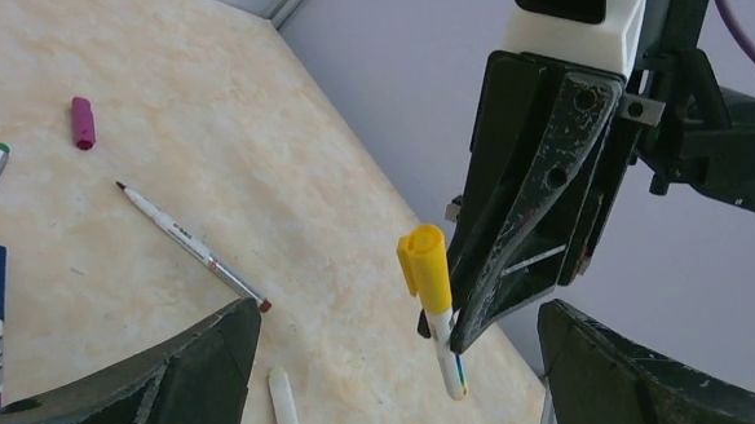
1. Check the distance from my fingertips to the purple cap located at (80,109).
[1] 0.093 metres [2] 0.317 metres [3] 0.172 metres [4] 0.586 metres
[2]
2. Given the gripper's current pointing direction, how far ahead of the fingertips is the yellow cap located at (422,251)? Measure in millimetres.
15 millimetres
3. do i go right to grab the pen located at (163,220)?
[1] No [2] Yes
[1]
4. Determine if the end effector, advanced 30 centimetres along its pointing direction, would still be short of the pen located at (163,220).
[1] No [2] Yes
[1]
